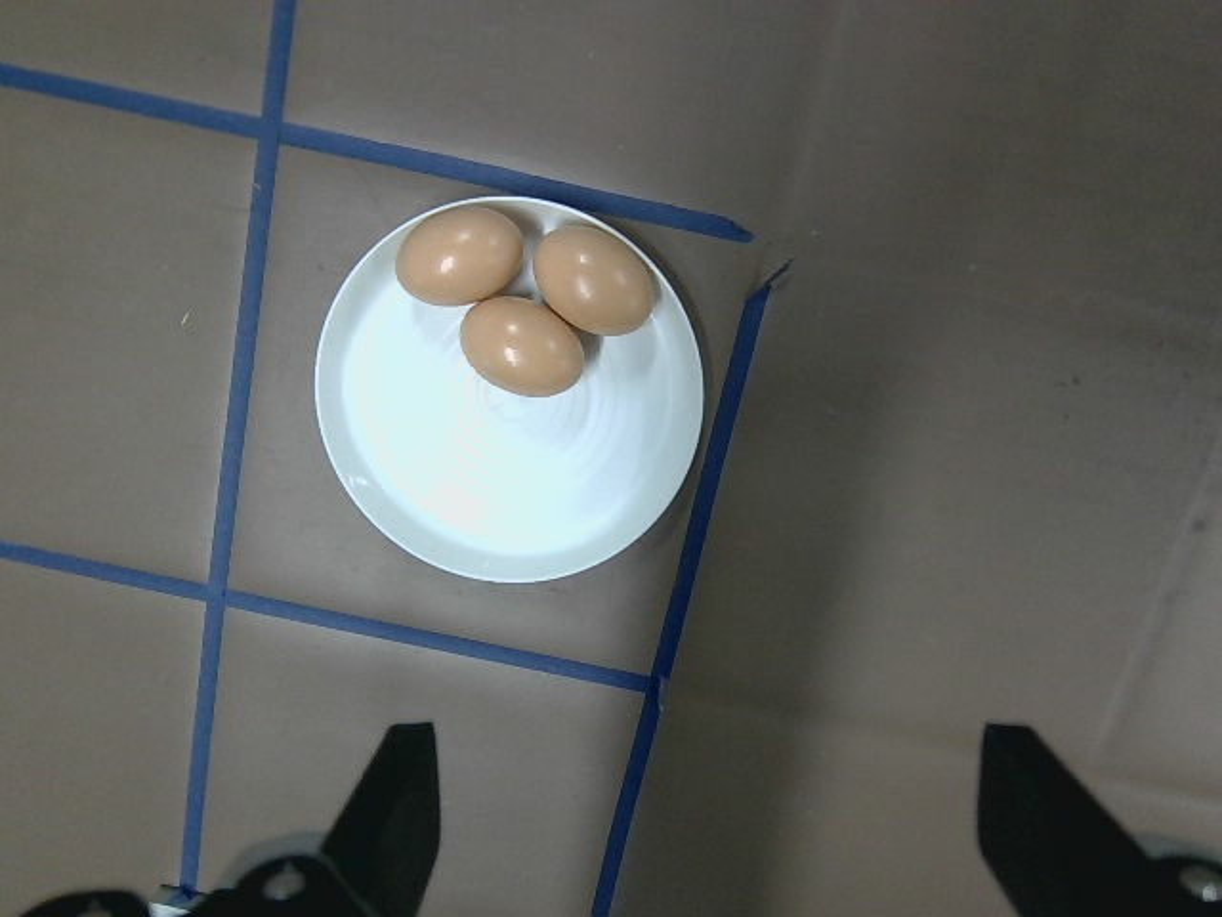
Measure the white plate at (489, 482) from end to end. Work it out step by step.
True size ≈ 18.1 cm
Opposite edges: (316, 389), (701, 389)
Apparent size = 701 − 316 = 385 px
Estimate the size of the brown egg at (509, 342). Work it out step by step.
True size ≈ 5.6 cm
Opposite edges: (461, 326), (582, 366)
Apparent size = √((582 − 461)² + (366 − 326)²) = 127 px
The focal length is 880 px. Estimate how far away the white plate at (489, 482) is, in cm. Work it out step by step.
Depth = focal length × true size / apparent size = 880 × 18.1 / 385 = 41.4 cm
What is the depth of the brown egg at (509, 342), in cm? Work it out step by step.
Depth = focal length × true size / apparent size = 880 × 5.6 / 127 = 38.8 cm
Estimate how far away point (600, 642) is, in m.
0.458
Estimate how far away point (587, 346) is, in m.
0.417
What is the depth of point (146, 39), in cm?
39.8
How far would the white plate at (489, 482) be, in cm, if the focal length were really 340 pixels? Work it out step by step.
Depth = focal length × true size / apparent size = 340 × 18.1 / 385 = 16.0 cm
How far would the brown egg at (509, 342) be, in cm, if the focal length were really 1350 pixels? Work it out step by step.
Depth = focal length × true size / apparent size = 1350 × 5.6 / 127 = 59.5 cm
